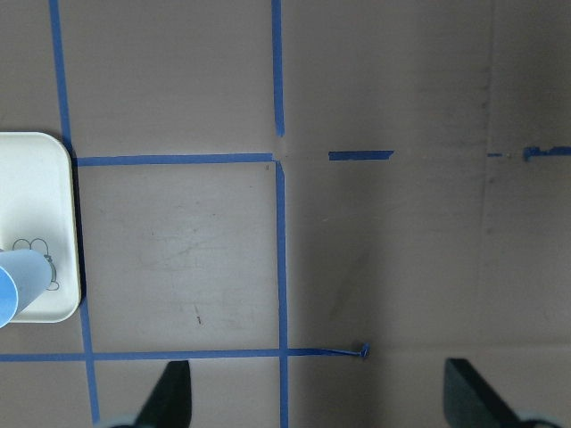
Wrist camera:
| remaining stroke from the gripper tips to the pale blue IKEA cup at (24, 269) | 0.271 metres. |
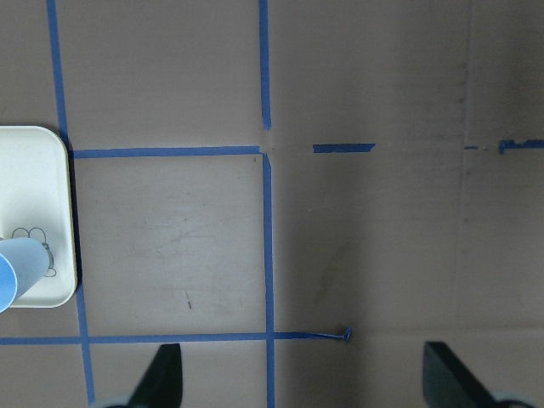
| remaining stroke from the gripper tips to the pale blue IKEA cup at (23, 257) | 0.271 metres. |
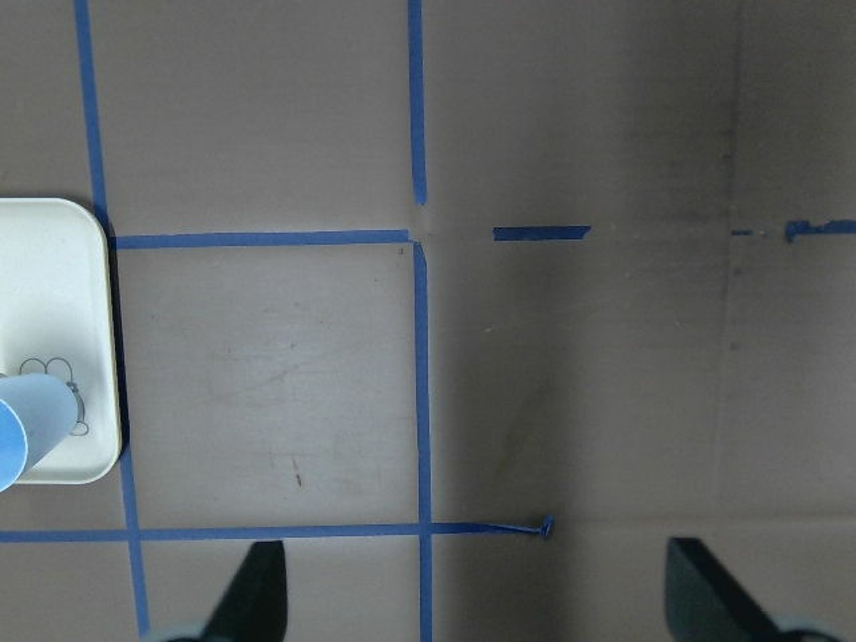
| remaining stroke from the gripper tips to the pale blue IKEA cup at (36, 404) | 0.271 metres. |
